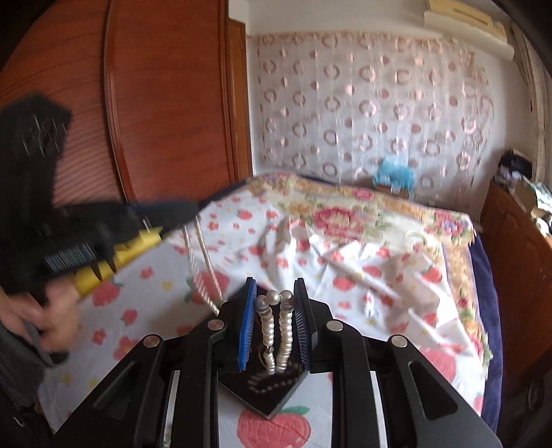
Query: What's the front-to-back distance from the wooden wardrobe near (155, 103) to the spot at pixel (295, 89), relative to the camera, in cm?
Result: 96.2 cm
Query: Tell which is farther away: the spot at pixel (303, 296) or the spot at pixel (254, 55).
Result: the spot at pixel (254, 55)
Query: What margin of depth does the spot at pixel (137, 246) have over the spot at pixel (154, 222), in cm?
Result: 46.1 cm
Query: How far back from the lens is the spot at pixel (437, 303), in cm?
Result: 43.7 cm
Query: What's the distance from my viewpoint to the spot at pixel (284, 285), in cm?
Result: 63.4 cm
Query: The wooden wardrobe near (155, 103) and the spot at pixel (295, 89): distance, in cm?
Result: 142.7 cm
